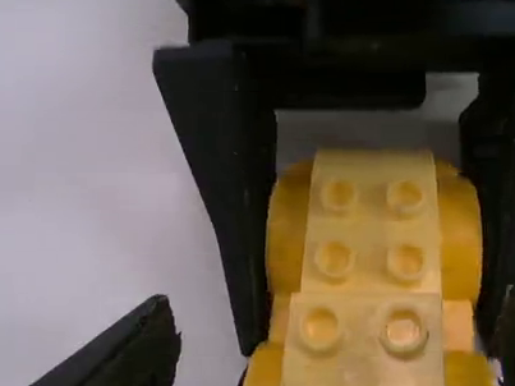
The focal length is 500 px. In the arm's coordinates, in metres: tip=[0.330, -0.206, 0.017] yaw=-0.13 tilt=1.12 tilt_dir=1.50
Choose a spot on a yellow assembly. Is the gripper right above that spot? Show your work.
Yellow assembly: pixel (372, 221)
Going straight down, the gripper lands at: (342, 335)
Error right in the image ~ 0.008 m
Error up in the image ~ 0.027 m
Image right, in the arm's axes = (cos(yaw), sin(yaw)) = (cos(-0.13), sin(-0.13)) = (0.992, -0.130)
Image up, in the arm's axes = (-sin(yaw), cos(yaw)) = (0.130, 0.992)
Move = error right * image right + error up * image up = 0.008 * (0.992, -0.130) + 0.027 * (0.130, 0.992) = (0.011, 0.026) m
Goal = tip + move = (0.330, -0.206) + (0.011, 0.026) = (0.341, -0.180) m
Distance to move = sqrt(0.011**2 + 0.026**2) = 0.028 m
Lined up (within 0.02 m)? 0.028 >= 0.02, so no
